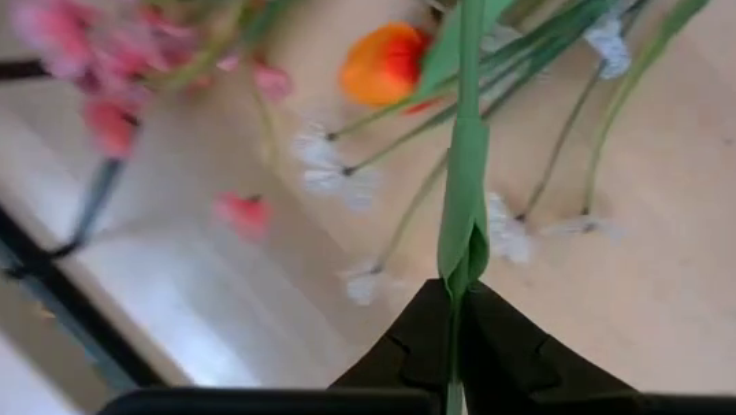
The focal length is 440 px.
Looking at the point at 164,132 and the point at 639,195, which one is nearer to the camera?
the point at 639,195

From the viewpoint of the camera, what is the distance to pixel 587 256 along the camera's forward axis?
19.5 centimetres

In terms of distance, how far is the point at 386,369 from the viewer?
62 millimetres

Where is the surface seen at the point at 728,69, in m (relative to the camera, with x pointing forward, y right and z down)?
(0.153, 0.131, -0.050)

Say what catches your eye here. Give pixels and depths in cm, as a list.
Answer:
- thin green orange-bloomed stem [467,178]: 9.2 cm

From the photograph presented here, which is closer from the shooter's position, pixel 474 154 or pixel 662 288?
pixel 474 154

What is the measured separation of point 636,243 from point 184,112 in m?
0.251

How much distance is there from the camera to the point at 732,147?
0.526ft

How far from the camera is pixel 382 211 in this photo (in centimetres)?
23.5

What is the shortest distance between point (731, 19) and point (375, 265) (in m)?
0.186

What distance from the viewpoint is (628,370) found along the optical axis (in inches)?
8.09

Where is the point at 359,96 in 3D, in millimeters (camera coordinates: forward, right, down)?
(193, -4, -47)

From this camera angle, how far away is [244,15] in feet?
0.679

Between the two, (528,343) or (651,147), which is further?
(651,147)

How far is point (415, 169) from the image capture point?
219 millimetres

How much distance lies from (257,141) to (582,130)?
16.8 centimetres

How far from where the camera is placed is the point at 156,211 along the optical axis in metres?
0.307

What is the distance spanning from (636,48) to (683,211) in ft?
0.228
